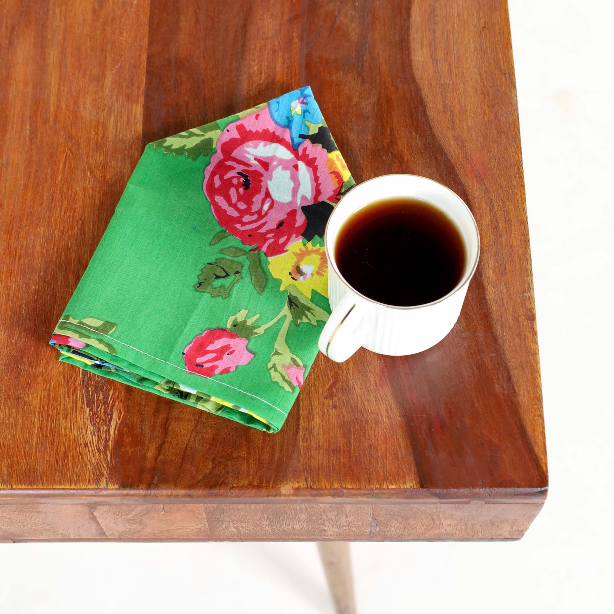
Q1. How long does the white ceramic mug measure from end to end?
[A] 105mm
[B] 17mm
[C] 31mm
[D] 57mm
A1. A

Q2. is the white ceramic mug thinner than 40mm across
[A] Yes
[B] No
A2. B

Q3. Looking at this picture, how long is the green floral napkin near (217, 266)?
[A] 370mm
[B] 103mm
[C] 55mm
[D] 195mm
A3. D

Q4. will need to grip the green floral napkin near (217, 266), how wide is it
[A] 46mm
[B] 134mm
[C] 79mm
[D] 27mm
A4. B

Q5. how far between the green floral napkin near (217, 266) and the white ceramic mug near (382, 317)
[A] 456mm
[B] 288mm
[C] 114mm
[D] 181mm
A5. C

